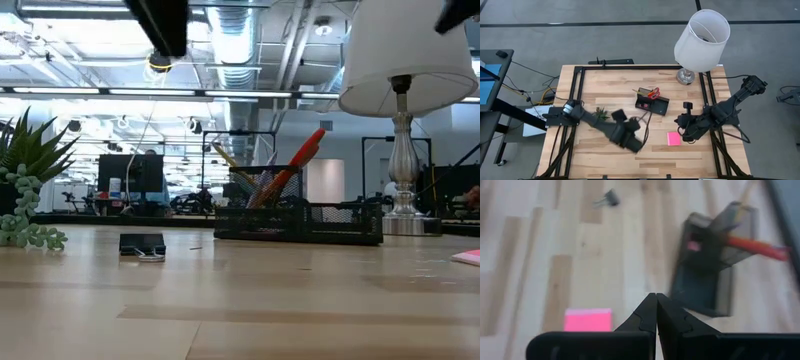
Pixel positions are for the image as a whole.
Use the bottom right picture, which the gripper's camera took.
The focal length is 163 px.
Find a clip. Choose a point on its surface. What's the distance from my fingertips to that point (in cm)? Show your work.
Where the fingertips would meet: pixel (656, 298), depth: about 10.9 cm
Clip: pixel (607, 198), depth: about 36.6 cm
Forward = object depth - fingertip depth = 36.6 - 10.9 = 25.7 cm
Right of the fingertips: about -8.6 cm
Down from the fingertips: about -18.2 cm
Total distance = sqrt(forward^2 + right^2 + down^2) = sqrt(25.7^2 + (-8.6)^2 + (-18.2)^2) = 32.6 cm
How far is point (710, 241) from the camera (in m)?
0.362
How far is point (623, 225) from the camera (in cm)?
35.5
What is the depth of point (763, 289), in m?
0.384
